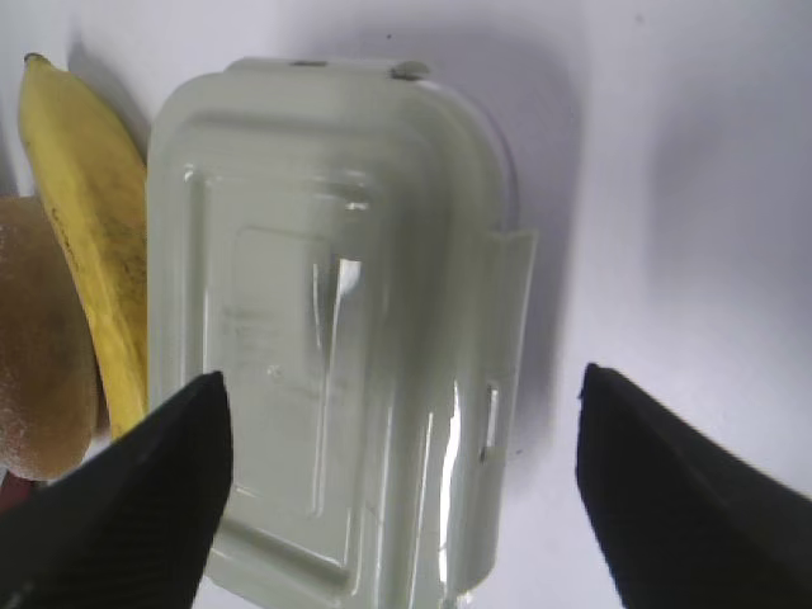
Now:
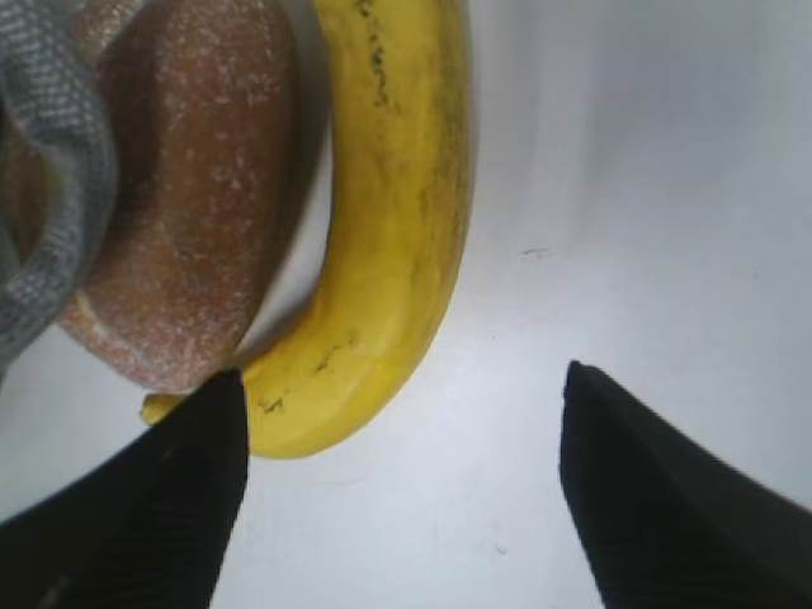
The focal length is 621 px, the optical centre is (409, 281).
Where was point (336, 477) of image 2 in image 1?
hidden
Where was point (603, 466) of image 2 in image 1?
on the gripper
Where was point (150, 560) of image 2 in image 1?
on the gripper
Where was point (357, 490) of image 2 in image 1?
hidden
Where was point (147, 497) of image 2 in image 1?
on the gripper
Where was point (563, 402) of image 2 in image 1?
on the gripper
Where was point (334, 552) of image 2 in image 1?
out of view
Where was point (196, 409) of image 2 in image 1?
on the gripper
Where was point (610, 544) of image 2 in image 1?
on the gripper
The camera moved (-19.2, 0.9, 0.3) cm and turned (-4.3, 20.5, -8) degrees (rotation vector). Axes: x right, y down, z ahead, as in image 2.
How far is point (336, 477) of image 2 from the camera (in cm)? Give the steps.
In image 1: hidden, so can't triangulate
Depth by eye ≈ 23.9 cm
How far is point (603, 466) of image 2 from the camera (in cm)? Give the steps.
In image 1: it moves with the camera, so can't triangulate
Depth by eye ≈ 8.7 cm
